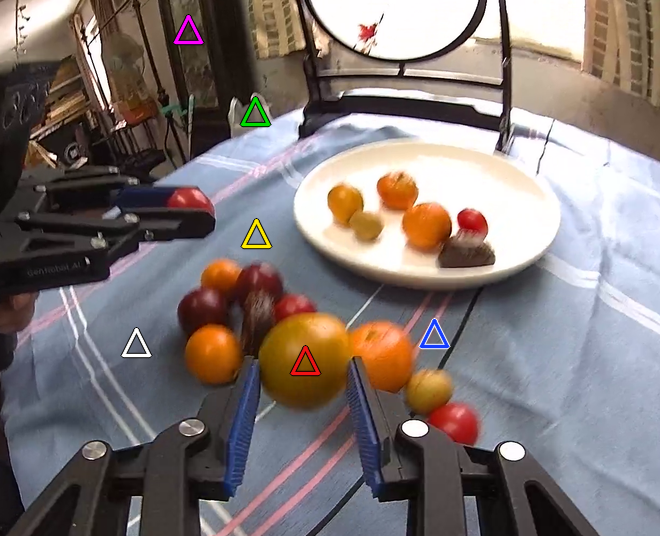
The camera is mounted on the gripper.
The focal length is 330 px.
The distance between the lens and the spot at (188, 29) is 131.2 cm.
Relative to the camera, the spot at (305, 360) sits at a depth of 11.6 cm.
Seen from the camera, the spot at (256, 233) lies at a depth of 33.2 cm.
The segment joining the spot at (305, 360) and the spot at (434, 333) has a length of 12.7 cm.
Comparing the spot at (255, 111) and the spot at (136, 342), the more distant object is the spot at (255, 111).
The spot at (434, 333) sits 21.4 cm from the camera.
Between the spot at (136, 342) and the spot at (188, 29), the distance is 183.5 cm.
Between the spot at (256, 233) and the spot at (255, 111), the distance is 112.2 cm.
